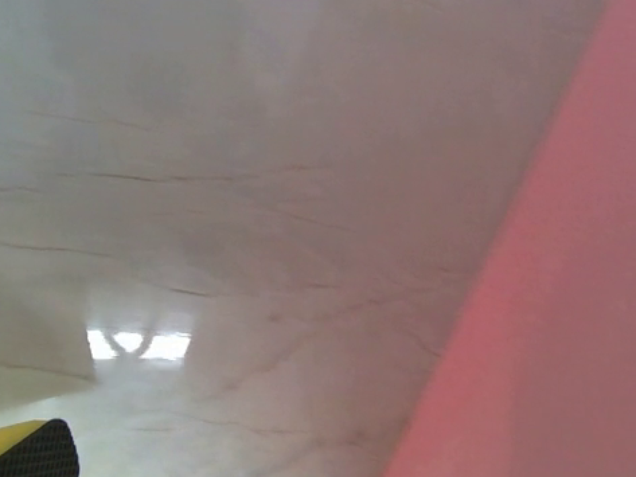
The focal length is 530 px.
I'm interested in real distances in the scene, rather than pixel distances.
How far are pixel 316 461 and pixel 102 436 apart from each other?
0.166ft

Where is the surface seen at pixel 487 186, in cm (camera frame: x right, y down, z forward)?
(3.8, -1.2, 11.8)

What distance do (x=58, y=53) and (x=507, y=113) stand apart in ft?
0.288

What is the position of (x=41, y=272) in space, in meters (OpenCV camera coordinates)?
(-0.051, 0.006, 0.097)

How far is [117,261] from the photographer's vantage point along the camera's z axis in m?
0.100

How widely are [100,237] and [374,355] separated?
0.216 ft

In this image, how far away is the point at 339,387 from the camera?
0.124 metres

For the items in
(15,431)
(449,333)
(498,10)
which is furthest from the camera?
(449,333)

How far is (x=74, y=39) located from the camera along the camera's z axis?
0.285 feet

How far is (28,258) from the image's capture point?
0.096 metres

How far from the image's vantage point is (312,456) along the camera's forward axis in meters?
0.129

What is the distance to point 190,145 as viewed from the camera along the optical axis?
0.319 feet

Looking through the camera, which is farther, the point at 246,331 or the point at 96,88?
the point at 246,331

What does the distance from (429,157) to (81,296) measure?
0.075 m

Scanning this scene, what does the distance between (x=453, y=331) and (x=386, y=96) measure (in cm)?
6.0

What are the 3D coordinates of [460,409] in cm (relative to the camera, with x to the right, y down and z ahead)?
(3.4, 4.1, 12.4)

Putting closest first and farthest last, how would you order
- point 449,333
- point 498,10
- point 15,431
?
point 15,431, point 498,10, point 449,333

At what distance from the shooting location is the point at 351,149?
0.106 meters

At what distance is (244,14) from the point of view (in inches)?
3.65

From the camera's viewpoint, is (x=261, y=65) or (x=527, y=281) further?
(x=527, y=281)

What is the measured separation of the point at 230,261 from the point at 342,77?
0.138ft

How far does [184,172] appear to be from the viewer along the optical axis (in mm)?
99

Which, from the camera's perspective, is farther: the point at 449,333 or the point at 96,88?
the point at 449,333
